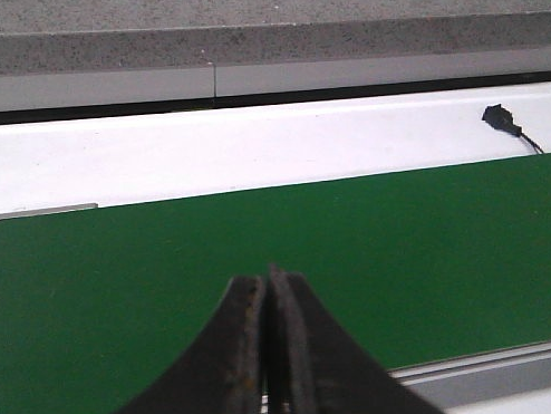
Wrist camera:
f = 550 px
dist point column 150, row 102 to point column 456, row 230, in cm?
It's about 33.1 cm.
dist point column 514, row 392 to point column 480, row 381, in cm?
It's about 5.0 cm.
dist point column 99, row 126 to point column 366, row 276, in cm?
It's about 32.0 cm.
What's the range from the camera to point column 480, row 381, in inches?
Maybe 13.1 in.
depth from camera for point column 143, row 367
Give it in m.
Estimated at 0.299 m.
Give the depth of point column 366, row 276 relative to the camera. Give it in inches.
It's 13.8 in away.
